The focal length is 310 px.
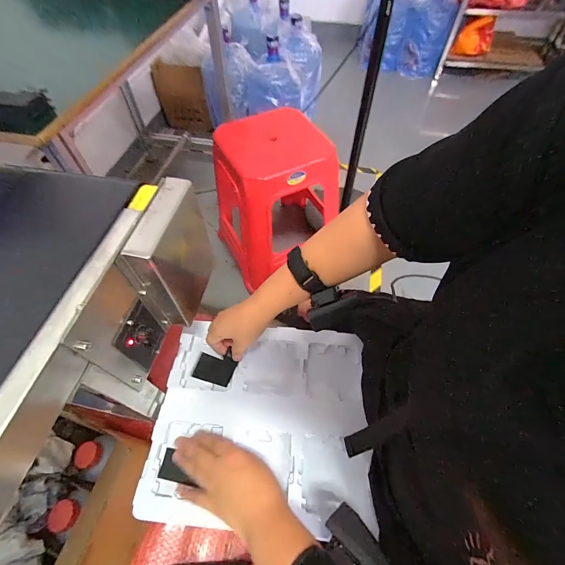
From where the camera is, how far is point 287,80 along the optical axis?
1368 millimetres

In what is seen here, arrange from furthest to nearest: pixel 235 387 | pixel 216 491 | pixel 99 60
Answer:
pixel 99 60 → pixel 235 387 → pixel 216 491

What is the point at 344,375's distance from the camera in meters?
0.491

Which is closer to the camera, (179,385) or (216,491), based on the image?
(216,491)

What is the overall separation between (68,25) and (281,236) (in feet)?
3.279

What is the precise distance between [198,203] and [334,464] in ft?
3.715

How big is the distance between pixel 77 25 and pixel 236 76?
0.701 m

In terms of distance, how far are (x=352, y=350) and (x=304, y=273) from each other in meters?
0.200

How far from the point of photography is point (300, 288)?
1.292 feet

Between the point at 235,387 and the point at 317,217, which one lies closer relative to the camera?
the point at 235,387

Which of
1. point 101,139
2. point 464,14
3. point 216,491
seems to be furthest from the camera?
point 464,14

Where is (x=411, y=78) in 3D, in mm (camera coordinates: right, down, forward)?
(907, -1431, 2154)

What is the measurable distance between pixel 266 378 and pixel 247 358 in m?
0.047

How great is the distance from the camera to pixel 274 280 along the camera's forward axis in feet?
1.346

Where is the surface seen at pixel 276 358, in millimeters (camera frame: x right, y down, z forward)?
(-10, 127, 511)

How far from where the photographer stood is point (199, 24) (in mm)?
1551

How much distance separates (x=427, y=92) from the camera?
2230 mm

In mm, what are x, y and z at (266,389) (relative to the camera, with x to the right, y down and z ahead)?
(-26, 168, 479)

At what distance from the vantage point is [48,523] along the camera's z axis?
0.576 meters

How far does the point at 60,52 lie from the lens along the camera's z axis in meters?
1.056

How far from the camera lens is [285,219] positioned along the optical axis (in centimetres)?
139.2

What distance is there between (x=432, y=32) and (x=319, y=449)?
2.509 metres
